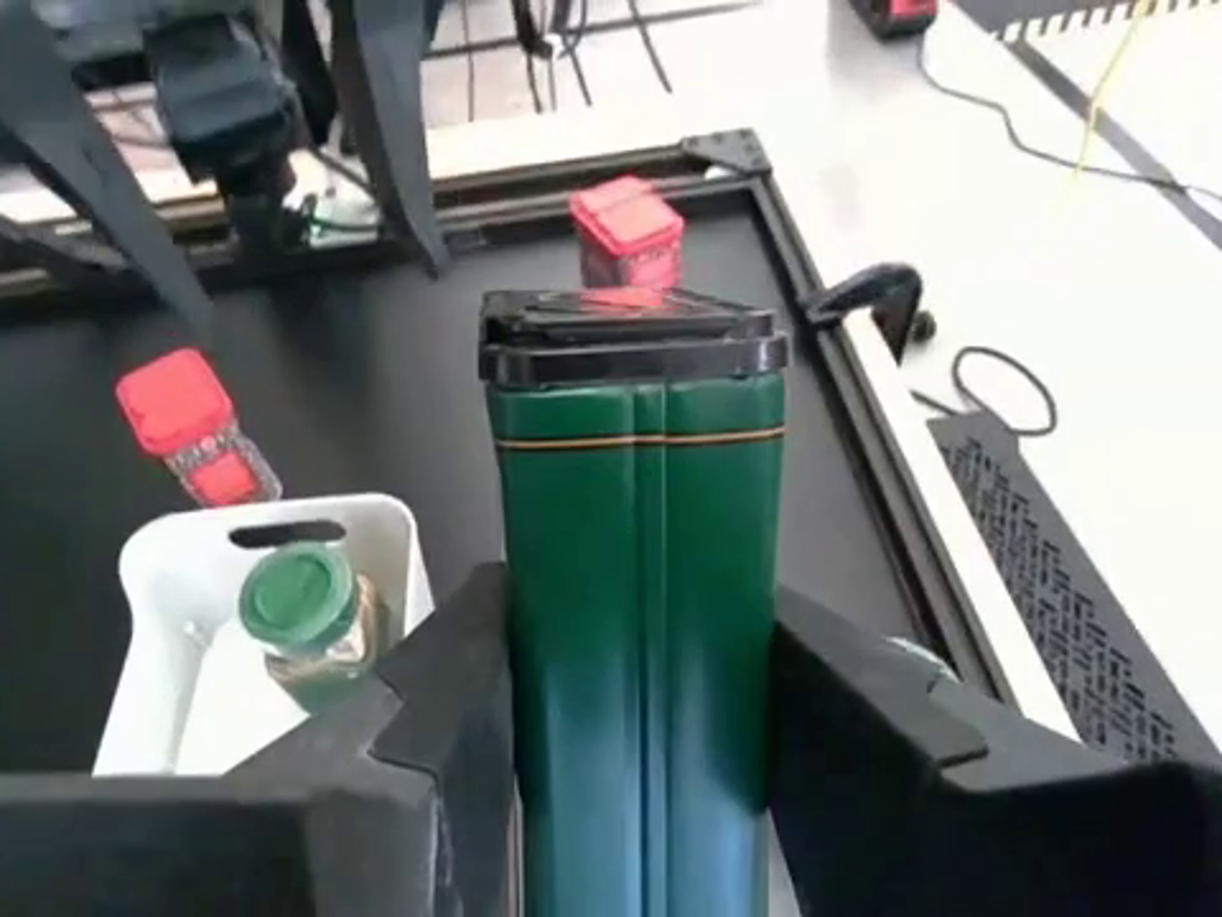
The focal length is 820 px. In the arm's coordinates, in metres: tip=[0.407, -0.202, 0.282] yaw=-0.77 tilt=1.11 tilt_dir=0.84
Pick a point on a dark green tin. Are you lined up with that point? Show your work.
Dark green tin: at (635, 551)
Going straight down, the gripper lands at: (627, 601)
Gap right in the image ≈ 0.000 m
Gap up in the image ≈ -0.010 m, ignoring height (the point only appears above the landing spot because of the viewpoint)
Image right, in the arm's axes = (cos(yaw), sin(yaw)) = (cos(-0.77), sin(-0.77)) = (0.718, -0.696)
Image up, in the arm's axes = (-sin(yaw), cos(yaw)) = (0.696, 0.718)
Move = gap right × image right + gap up × image up = 0.000 × (0.718, -0.696) + (-0.010) × (0.696, 0.718) = (-0.007, -0.007) m
Goal = tip + move = (0.407, -0.202) + (-0.007, -0.007) = (0.400, -0.209) m
Length of the move = √((-0.007)² + (-0.007)²) = 0.010 m
Lined up (within 0.02 m)? 0.010 < 0.02, so yes
